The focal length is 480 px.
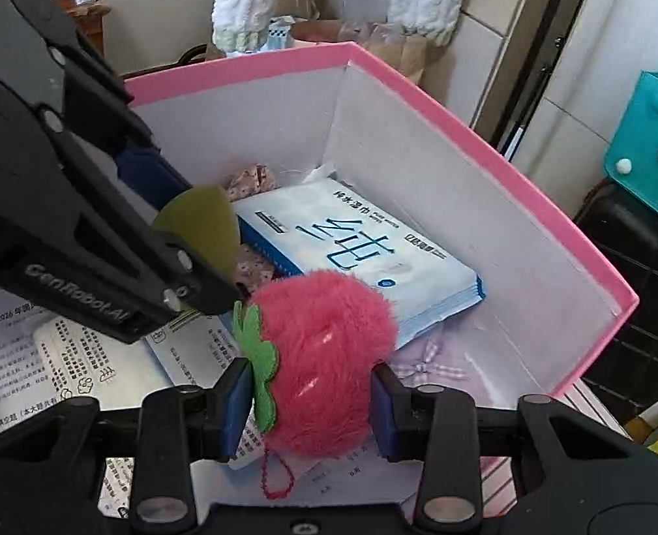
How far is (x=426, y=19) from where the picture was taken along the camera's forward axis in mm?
1034

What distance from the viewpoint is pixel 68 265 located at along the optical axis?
95mm

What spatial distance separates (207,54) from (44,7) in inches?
54.52

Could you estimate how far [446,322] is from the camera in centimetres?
24.1

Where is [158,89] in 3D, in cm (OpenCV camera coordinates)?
(-7.9, -8.3, 20.7)

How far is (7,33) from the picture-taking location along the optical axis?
0.104 metres

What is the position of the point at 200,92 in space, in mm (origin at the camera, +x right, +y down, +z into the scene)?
(-63, -87, 224)

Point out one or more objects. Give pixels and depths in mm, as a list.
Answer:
- green felt leaf (260, 363): 137 mm
- lilac cloth (425, 363): 222 mm

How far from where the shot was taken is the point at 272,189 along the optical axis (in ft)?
0.946

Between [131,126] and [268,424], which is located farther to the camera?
[131,126]

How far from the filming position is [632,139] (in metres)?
0.639

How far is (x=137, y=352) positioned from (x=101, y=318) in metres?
0.103

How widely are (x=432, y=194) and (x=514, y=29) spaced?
962 millimetres

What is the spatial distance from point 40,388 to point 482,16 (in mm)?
1158

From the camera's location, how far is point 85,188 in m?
0.118

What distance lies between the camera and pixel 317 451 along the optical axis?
13.5 cm

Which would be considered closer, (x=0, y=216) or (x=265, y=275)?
(x=0, y=216)

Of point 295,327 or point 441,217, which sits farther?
point 441,217
